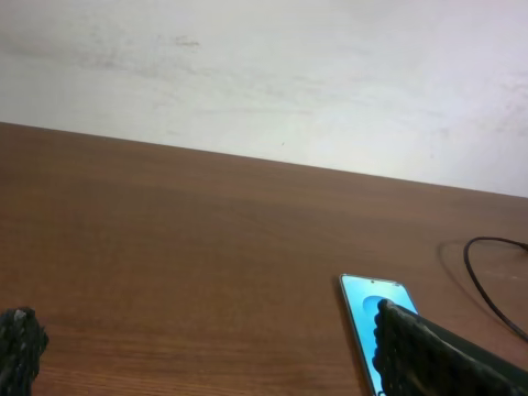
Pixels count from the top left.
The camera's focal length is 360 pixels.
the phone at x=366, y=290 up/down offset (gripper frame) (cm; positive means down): 17
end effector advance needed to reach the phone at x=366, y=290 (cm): 21
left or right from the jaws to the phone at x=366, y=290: right
